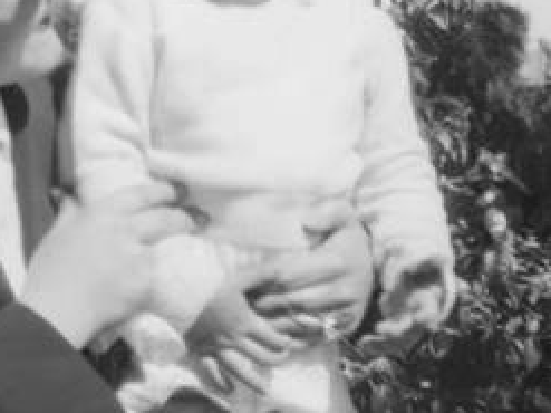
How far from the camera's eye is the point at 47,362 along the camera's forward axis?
4.40 ft

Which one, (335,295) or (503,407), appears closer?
(335,295)

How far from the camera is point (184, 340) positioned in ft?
5.54

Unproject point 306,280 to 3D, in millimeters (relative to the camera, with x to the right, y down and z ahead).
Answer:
(38, 90, 1700)

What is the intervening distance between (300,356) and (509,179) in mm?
1162

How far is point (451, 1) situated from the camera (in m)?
2.84

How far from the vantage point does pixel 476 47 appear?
2.85 meters

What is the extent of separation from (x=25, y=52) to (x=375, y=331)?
63cm

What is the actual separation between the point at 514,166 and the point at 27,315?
173 cm

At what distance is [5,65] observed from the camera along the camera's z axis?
1469 mm

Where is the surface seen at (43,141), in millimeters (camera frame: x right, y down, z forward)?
(-289, -80, 1691)

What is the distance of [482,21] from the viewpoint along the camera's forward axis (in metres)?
2.84

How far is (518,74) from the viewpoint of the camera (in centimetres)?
296

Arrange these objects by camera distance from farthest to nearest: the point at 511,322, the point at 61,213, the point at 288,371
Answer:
the point at 511,322, the point at 288,371, the point at 61,213

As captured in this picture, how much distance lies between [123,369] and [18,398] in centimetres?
38

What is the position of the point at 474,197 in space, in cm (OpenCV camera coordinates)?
(40, -2, 283)

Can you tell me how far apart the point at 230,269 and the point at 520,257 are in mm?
1233

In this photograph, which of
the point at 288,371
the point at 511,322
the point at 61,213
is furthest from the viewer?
the point at 511,322

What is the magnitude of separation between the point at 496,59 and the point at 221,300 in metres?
1.37

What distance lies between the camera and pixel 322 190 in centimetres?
180

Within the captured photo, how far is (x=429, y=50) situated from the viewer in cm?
290

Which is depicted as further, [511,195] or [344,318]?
[511,195]

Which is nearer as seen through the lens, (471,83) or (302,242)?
(302,242)
